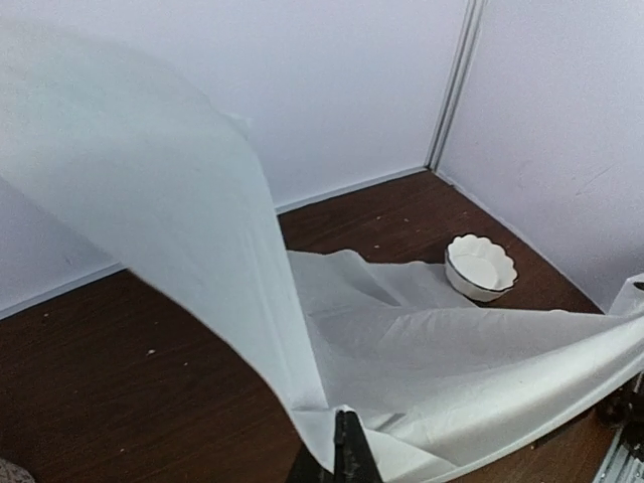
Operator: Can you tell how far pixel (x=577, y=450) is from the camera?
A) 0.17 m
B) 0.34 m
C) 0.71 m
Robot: B
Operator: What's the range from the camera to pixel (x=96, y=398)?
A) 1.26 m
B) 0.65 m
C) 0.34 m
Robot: C
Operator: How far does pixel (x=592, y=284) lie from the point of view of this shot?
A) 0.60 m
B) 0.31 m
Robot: A
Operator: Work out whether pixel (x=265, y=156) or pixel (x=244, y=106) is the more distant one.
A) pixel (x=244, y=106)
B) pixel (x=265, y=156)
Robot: B
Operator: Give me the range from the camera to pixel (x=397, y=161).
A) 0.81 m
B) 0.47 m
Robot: A
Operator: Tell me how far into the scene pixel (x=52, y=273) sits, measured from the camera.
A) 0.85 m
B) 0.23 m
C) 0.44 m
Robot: C
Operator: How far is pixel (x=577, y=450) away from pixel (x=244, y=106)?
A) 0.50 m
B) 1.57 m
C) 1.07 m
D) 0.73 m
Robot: D
